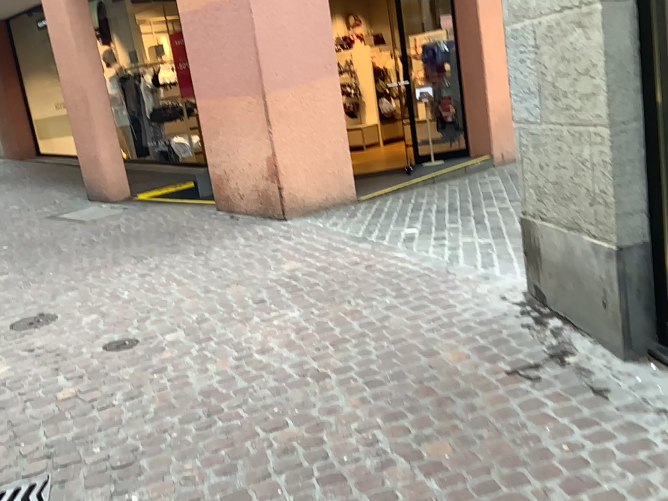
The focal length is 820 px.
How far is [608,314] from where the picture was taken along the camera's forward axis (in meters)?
3.36

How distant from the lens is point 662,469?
2.50m

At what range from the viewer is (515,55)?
381 centimetres

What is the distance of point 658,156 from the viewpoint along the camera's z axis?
10.4 feet

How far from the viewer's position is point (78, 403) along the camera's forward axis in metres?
3.65

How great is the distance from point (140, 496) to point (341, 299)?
199 centimetres

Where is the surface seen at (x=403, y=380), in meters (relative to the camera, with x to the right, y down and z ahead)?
(0.29, 0.54, 3.42)

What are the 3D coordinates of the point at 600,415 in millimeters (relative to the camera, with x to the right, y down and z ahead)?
(927, 575, 2894)

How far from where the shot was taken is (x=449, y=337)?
12.5 ft

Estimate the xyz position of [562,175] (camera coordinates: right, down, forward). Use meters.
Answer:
(0.96, -0.31, 3.55)

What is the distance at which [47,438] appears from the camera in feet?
11.0

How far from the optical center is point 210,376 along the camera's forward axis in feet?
12.3

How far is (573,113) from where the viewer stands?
3.36m
